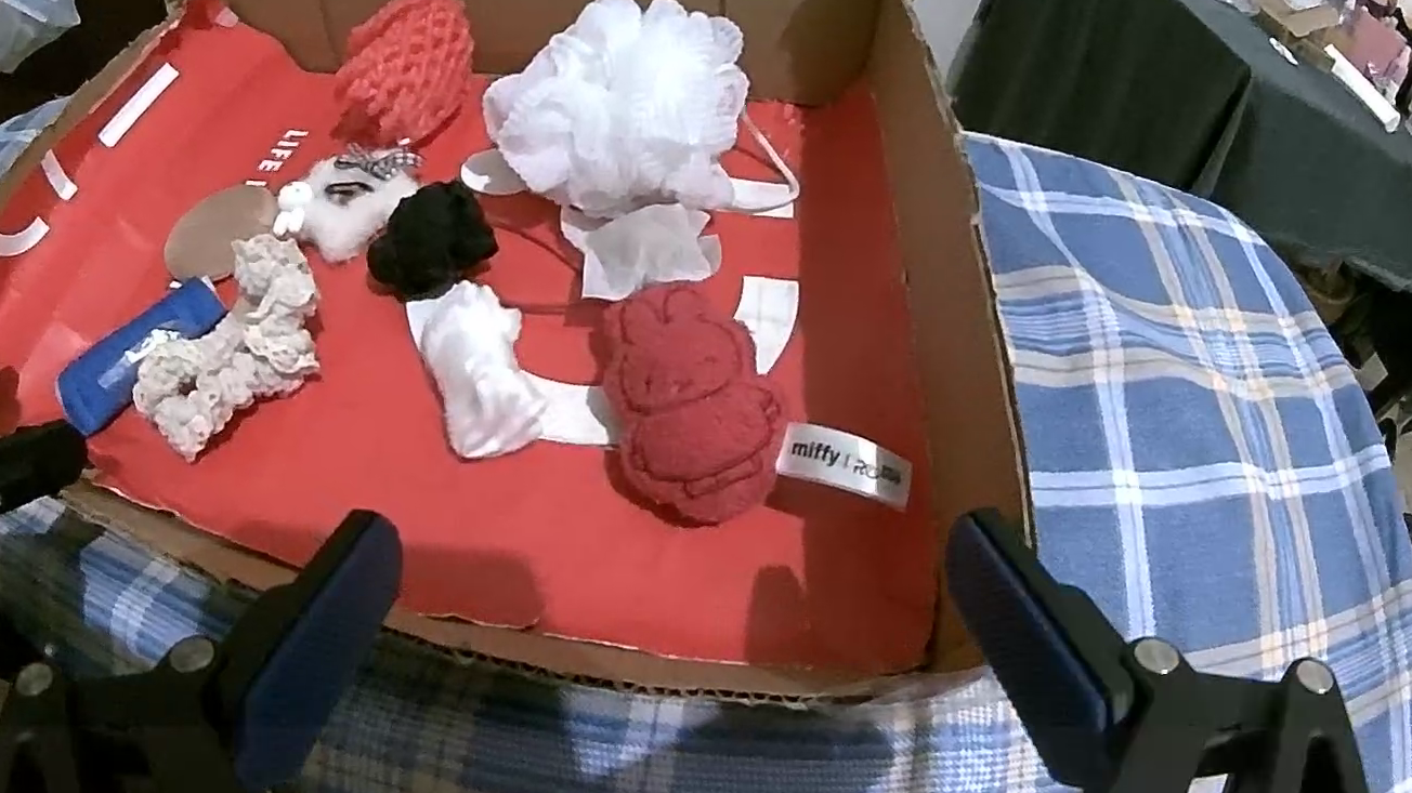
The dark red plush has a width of 42 millimeters.
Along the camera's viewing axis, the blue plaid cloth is 198 millimeters out.
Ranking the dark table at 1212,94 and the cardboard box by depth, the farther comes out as the dark table.
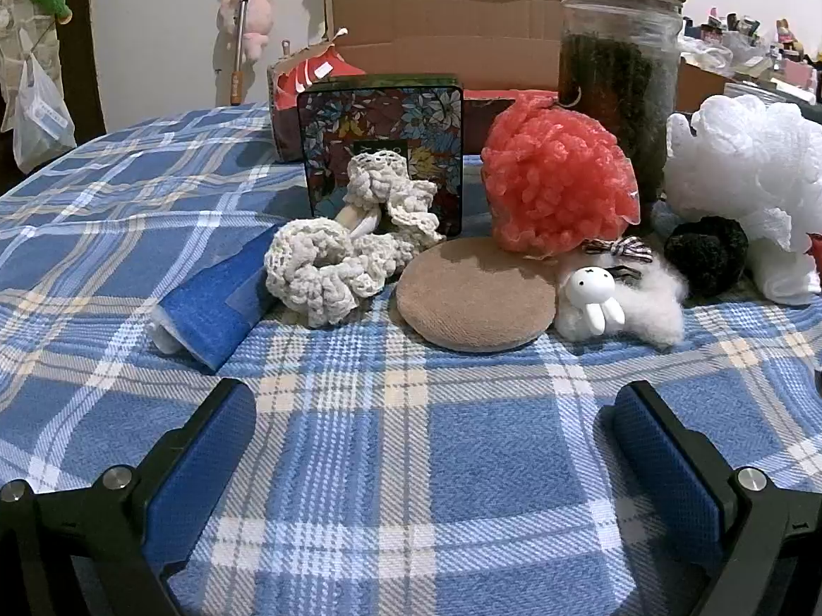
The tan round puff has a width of 52 millimeters.
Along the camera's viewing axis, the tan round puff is 139 millimeters out.
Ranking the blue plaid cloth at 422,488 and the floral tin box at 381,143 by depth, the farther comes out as the floral tin box.
